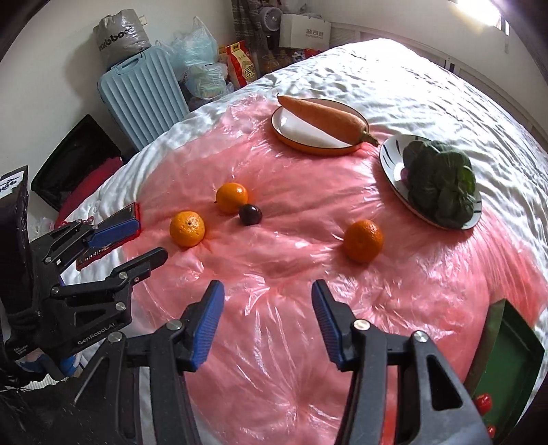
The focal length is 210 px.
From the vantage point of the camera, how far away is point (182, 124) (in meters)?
0.407

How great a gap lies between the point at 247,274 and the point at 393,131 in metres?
0.346

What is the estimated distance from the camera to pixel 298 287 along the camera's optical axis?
7.82 inches

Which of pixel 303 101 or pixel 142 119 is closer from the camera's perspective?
pixel 303 101

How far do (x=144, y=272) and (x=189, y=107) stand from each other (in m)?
1.491

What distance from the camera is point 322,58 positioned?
563mm

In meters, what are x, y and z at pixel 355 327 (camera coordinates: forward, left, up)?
(0.074, -0.035, -0.040)

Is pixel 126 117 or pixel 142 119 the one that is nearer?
pixel 126 117

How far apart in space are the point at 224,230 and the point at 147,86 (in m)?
1.270

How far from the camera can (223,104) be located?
0.418 metres

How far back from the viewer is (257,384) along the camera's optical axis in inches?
5.83

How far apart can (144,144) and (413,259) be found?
149.9cm

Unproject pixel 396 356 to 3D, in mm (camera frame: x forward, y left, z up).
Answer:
(62, -52, -52)

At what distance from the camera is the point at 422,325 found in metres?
0.149

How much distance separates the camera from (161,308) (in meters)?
0.194

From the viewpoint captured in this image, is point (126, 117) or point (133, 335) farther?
point (126, 117)

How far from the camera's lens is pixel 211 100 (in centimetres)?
119.9

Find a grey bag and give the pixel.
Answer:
[122,36]
